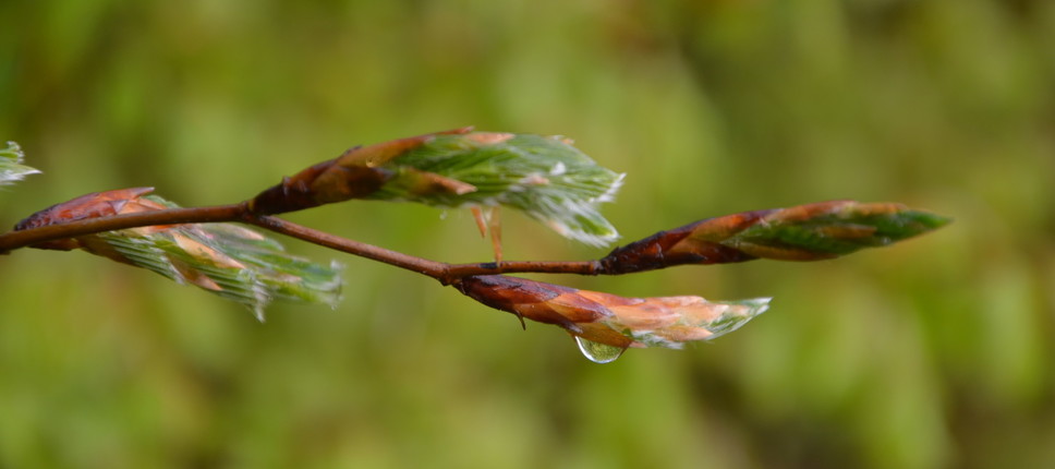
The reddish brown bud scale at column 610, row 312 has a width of 0.004 meters.
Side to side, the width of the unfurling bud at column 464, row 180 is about 0.006 meters.
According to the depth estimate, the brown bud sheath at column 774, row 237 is 0.112 meters from the camera.
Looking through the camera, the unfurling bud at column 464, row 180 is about 0.112 meters away.
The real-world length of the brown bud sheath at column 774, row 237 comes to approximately 0.026 meters.
